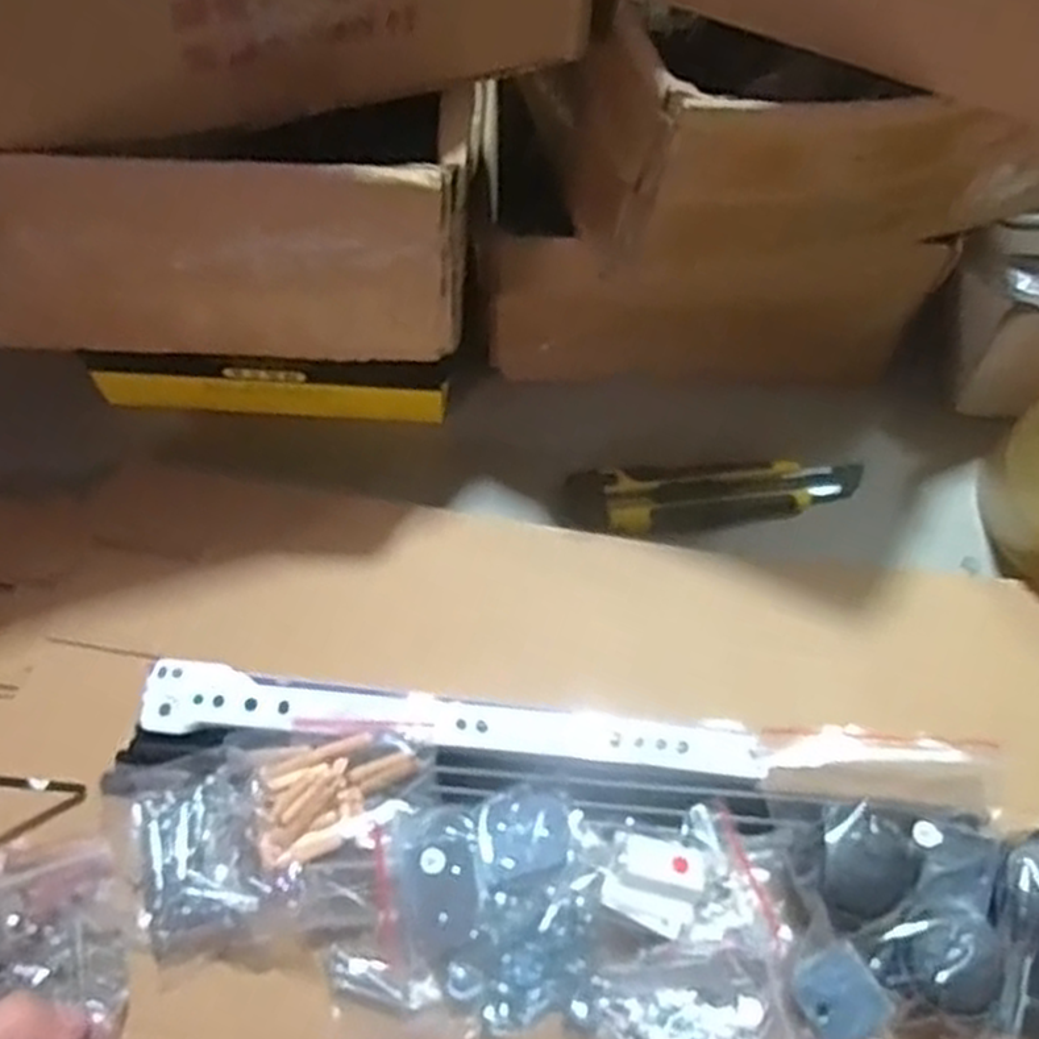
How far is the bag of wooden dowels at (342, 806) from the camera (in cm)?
46.3
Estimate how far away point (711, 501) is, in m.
0.578
